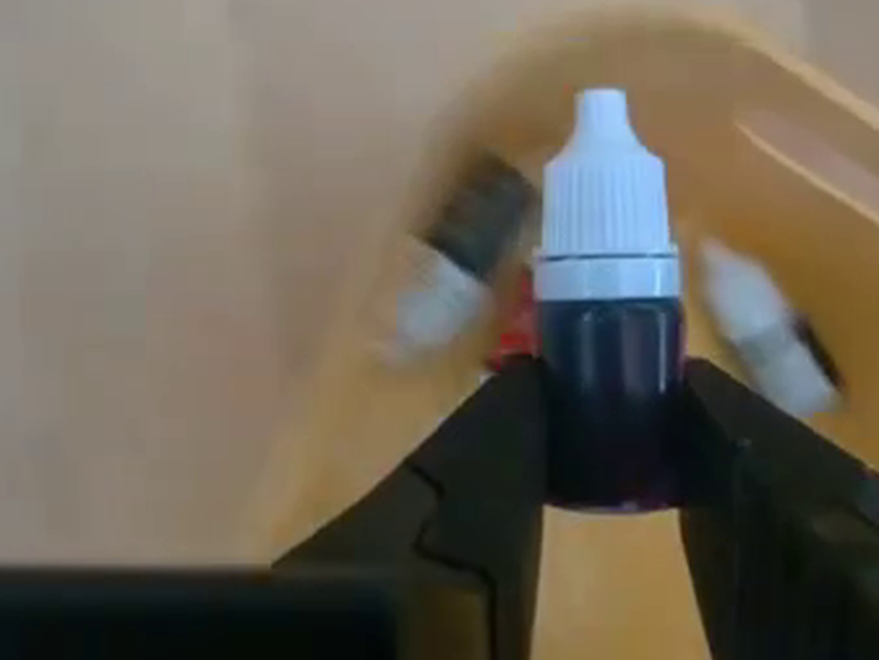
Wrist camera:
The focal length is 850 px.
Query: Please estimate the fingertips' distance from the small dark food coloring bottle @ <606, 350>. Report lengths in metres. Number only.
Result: 0.015
